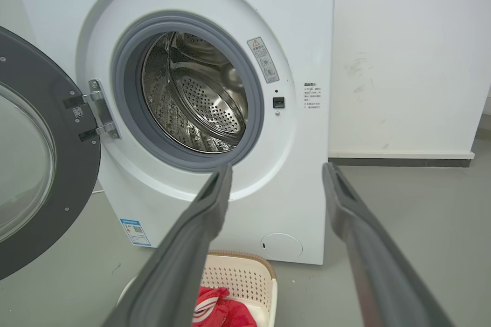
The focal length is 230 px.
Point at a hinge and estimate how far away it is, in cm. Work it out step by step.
Pixel: (93, 99)
Endpoints: (88, 83), (107, 133)
Size in the image = √((107 − 88)² + (133 − 83)²) = 53 px
Actual size ≈ 11.8 cm
Distance = focal length × actual size ÷ size in the image = 230 × 11.8 ÷ 53 = 51.2 cm
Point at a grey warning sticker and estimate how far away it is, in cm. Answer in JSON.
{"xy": [257, 45], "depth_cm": 41.7}
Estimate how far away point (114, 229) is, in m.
0.89
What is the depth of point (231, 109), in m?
0.88
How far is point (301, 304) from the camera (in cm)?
58.6
